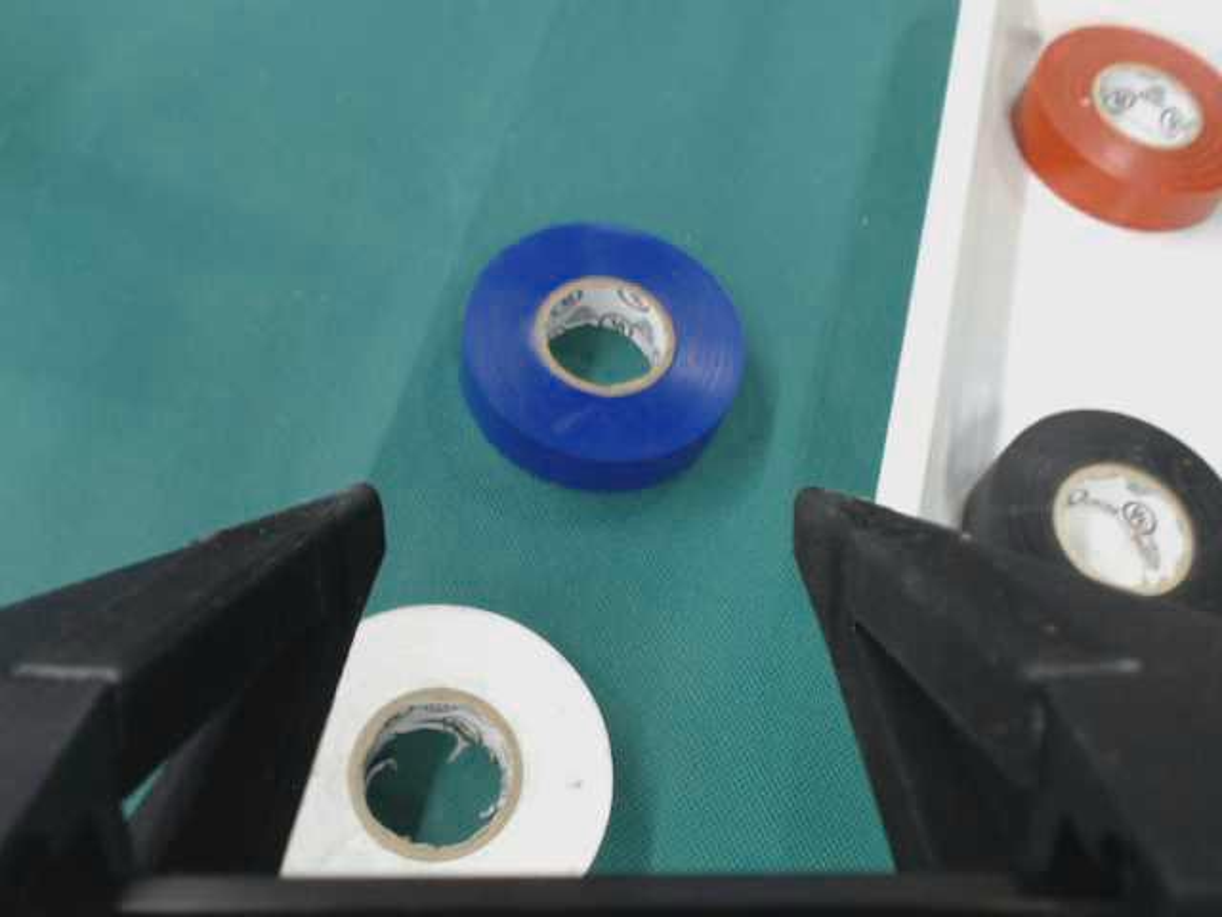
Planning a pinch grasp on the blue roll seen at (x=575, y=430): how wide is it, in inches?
2.9 inches

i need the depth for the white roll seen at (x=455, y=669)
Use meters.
Roughly 0.274 meters from the viewpoint.

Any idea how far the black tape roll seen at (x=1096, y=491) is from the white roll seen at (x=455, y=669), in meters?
They're about 0.176 meters apart.

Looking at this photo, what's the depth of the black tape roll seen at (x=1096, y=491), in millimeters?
328 millimeters, roughly.

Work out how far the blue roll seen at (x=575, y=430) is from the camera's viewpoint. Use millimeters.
305 millimeters.

